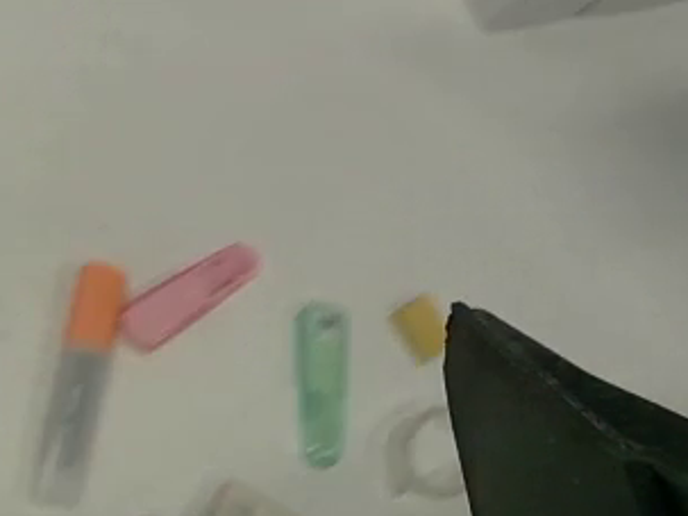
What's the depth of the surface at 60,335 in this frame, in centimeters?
~43.1 cm.

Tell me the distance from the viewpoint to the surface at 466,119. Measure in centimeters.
~59.1 cm.

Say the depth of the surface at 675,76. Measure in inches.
~27.4 in.

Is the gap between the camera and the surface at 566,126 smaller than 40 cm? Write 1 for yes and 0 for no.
0

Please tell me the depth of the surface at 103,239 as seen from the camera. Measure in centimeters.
~45.6 cm.

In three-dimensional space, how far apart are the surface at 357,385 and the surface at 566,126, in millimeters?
~252 mm.

